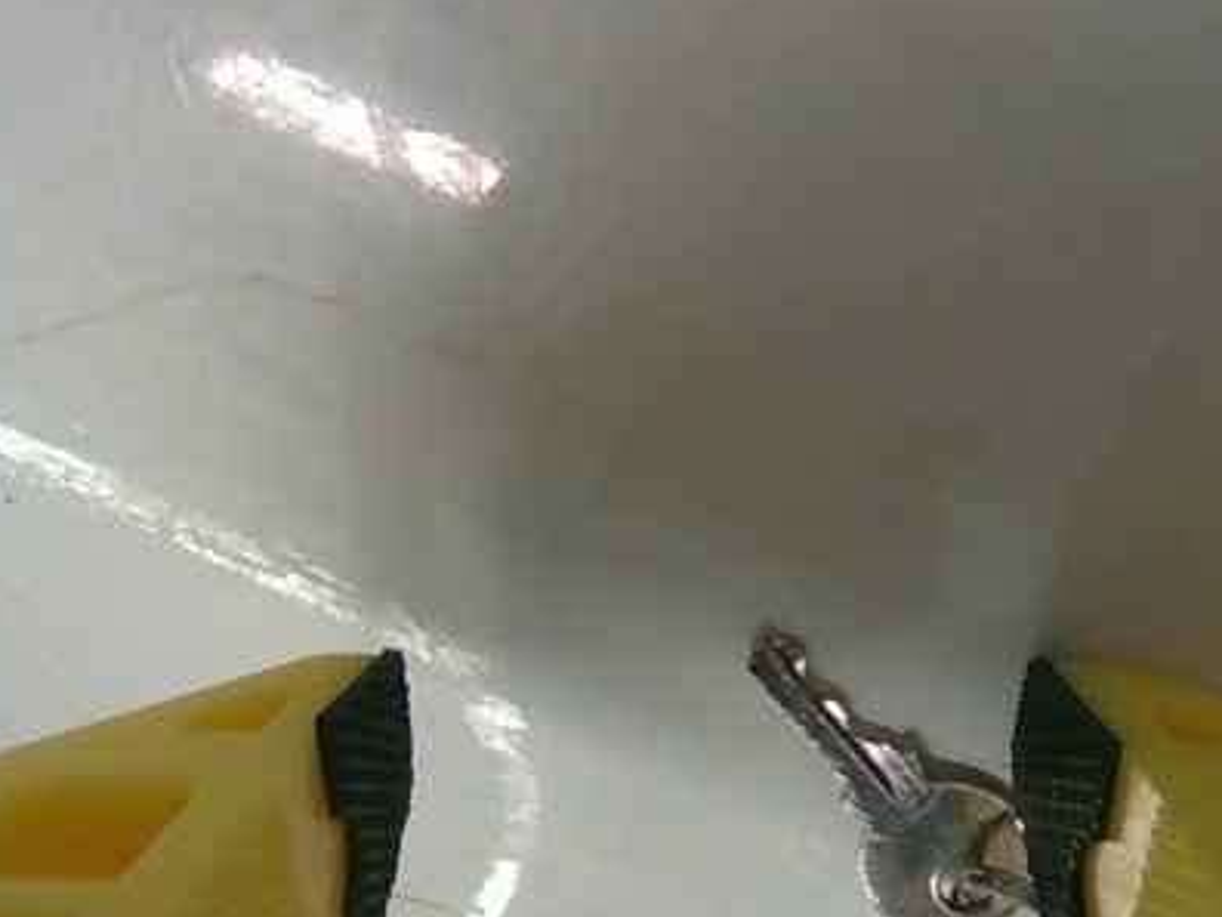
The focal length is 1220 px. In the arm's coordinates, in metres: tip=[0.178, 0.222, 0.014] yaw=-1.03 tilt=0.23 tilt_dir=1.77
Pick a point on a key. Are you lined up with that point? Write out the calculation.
Key: pixel (911, 810)
Spot straight below the gripper: (731, 672)
Gap right in the image ≈ 0.015 m
Gap up in the image ≈ -0.011 m
Image right, in the arm's axes = (cos(yaw), sin(yaw)) = (cos(-1.03), sin(-1.03)) = (0.515, -0.857)
Image up, in the arm's axes = (-sin(yaw), cos(yaw)) = (0.857, 0.515)
Move = gap right × image right + gap up × image up = 0.015 × (0.515, -0.857) + (-0.011) × (0.857, 0.515) = (-0.002, -0.019) m
New position = tip + move = (0.178, 0.222) + (-0.002, -0.019) = (0.176, 0.203) m
Length of the move = √((-0.002)² + (-0.019)²) = 0.019 m
Lined up (within 0.02 m)? 0.019 < 0.02, so yes
